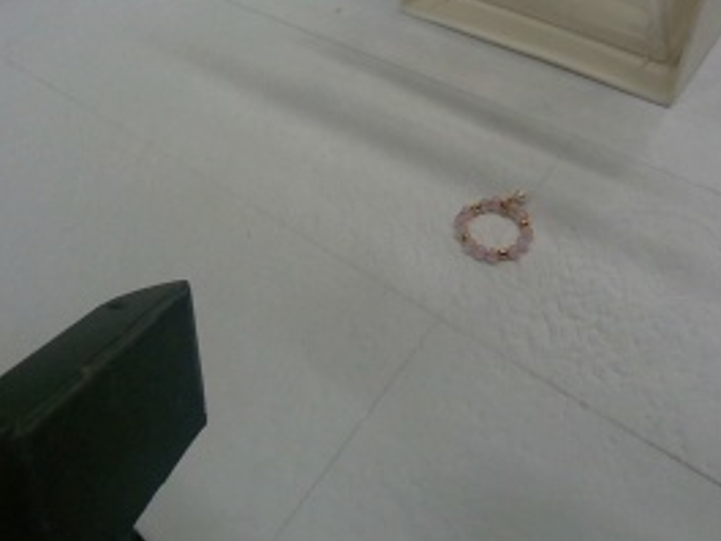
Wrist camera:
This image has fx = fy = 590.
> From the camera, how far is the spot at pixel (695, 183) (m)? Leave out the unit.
0.200
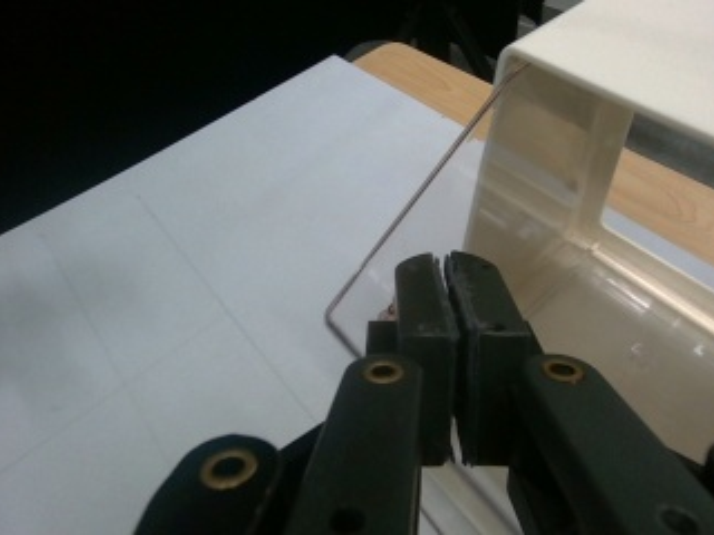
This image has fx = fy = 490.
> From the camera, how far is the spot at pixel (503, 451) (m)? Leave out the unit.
0.076
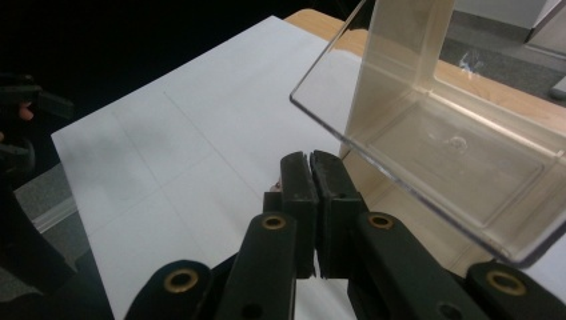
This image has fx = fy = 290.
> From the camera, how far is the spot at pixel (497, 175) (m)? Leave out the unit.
0.196
